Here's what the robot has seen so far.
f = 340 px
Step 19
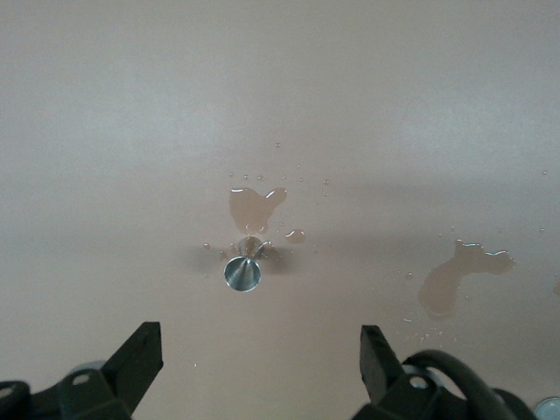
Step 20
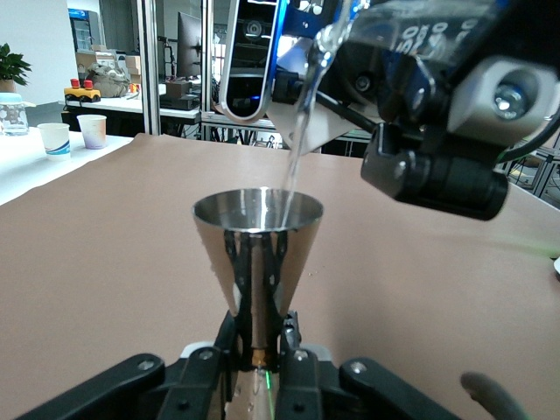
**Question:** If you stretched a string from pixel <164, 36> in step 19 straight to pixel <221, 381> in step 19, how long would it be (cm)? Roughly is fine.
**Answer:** 57 cm

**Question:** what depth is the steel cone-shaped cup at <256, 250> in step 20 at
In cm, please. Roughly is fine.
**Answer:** 11 cm

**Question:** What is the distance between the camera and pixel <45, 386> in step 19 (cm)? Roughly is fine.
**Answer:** 60 cm

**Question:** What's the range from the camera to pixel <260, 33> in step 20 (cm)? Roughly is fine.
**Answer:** 21 cm

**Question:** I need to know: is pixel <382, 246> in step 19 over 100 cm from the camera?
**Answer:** No

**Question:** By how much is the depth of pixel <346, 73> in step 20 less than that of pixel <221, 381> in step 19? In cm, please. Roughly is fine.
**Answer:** 39 cm

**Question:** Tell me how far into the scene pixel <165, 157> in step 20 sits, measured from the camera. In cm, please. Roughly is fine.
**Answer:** 93 cm

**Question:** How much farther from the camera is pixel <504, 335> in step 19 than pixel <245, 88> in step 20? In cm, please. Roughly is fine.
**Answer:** 36 cm

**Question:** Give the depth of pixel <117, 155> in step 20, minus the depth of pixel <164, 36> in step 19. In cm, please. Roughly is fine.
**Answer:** 41 cm

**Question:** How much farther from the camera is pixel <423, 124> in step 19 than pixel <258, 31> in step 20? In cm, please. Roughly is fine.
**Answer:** 31 cm

